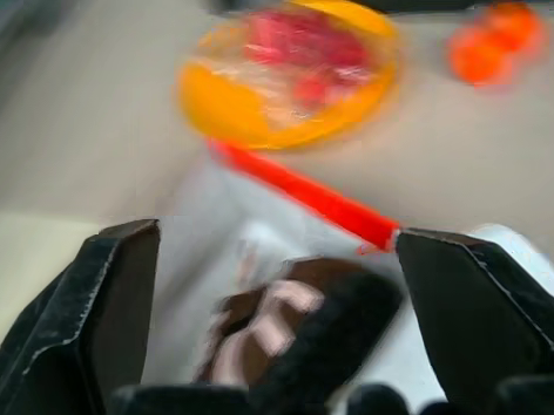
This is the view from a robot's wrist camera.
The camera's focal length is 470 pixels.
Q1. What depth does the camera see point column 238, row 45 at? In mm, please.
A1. Looks like 424 mm.

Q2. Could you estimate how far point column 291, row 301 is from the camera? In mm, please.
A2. That's 232 mm.

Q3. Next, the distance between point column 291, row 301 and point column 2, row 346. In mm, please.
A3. Best guess: 182 mm.

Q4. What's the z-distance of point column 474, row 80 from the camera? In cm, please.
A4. It's roughly 36.0 cm from the lens.

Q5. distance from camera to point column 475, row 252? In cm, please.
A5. The camera is 7.7 cm from point column 475, row 252.

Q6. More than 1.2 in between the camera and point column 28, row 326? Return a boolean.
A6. true

